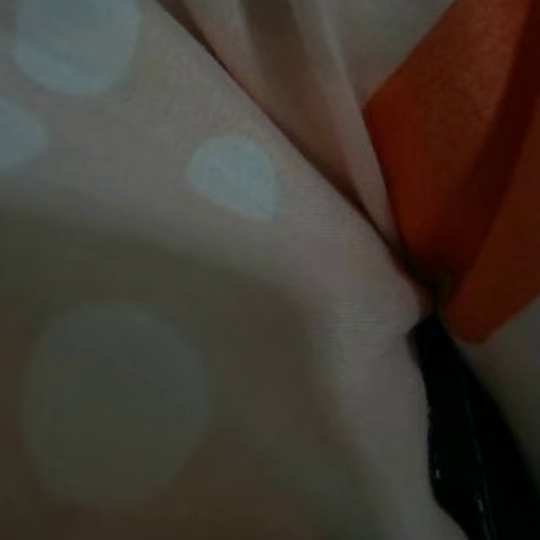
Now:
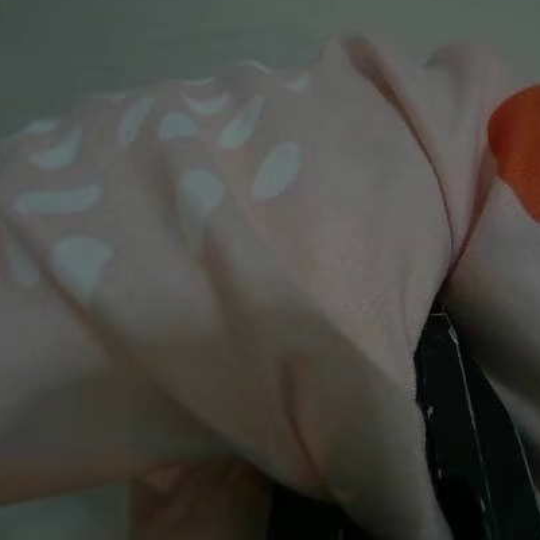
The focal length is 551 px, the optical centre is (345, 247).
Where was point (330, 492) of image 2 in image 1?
moved
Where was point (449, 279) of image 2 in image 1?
moved
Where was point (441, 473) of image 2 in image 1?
on the gripper
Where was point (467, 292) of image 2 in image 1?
moved
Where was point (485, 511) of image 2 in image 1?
on the gripper
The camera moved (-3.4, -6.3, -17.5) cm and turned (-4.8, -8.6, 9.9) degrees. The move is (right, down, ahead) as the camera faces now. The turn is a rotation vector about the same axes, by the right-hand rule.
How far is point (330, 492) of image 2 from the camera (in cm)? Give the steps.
Match in image 1: it moved, so can't triangulate
Depth by eye ≈ 6.5 cm
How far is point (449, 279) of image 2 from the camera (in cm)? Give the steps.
Match in image 1: it moved, so can't triangulate
Depth by eye ≈ 9.0 cm
